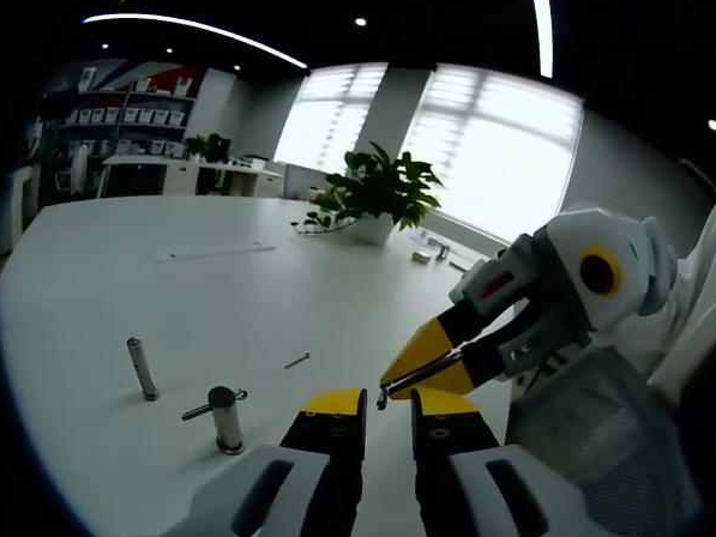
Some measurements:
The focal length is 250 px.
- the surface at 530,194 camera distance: 1929 millimetres.
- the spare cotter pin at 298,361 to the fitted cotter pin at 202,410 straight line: 161 millimetres.
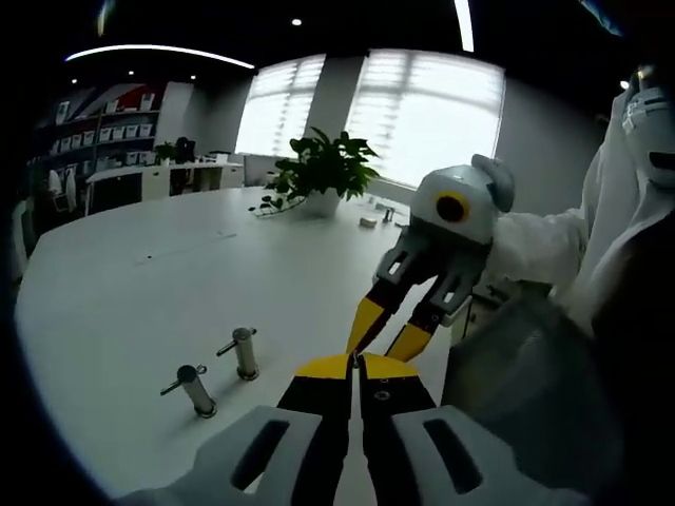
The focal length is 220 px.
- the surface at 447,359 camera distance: 305 millimetres.
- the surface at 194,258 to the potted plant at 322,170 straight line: 586 millimetres.
